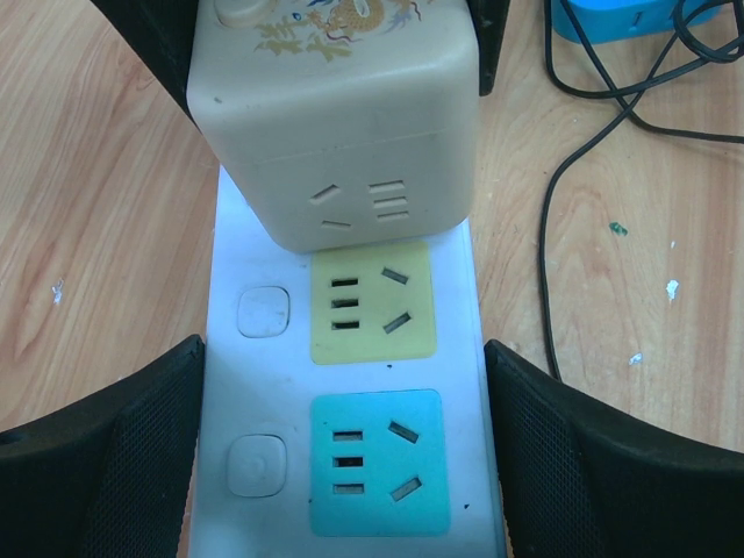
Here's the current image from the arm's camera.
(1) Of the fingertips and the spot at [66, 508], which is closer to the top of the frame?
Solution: The fingertips.
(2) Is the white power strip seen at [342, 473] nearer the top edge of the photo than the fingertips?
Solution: No.
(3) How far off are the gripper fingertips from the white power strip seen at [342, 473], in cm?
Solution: Roughly 3.9 centimetres.
